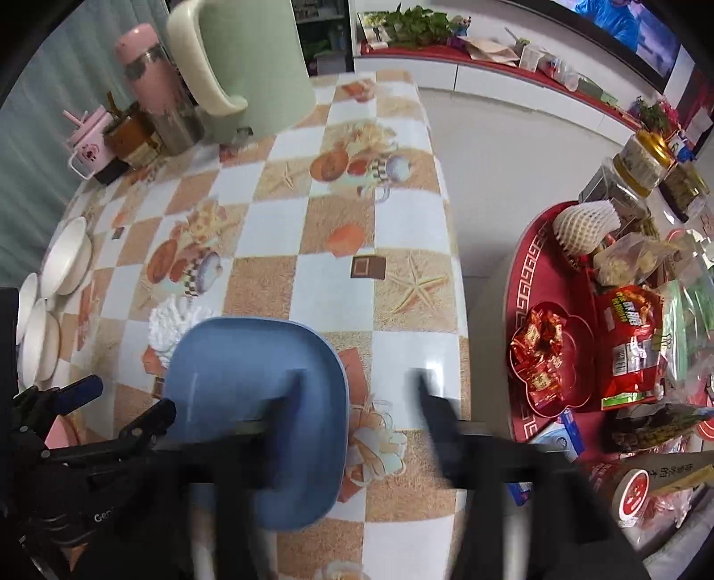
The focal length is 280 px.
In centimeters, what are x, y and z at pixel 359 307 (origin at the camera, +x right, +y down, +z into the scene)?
(0.0, 0.2, 19.4)

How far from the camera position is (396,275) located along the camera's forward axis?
201mm

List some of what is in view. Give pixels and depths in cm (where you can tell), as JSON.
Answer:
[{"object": "pink flask", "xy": [156, 89]}, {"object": "pale green jug", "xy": [250, 67]}, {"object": "plate", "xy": [255, 402], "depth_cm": 17.0}]

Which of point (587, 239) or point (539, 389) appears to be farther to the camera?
point (587, 239)

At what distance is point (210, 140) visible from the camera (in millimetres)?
308

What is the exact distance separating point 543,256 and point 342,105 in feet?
1.390

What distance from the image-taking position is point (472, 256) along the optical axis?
80.3cm

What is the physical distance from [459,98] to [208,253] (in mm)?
1644

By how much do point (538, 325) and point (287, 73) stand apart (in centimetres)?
46.2

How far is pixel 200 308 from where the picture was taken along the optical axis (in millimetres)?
205

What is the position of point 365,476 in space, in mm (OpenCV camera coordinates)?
(3, 109, 151)

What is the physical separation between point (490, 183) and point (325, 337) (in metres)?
1.030

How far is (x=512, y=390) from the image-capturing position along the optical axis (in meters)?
0.344

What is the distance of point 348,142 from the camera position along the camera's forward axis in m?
0.268

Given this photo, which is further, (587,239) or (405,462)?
(587,239)

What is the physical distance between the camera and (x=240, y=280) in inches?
8.53

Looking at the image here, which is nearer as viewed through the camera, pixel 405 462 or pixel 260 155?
pixel 405 462

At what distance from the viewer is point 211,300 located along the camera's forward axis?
0.693 feet
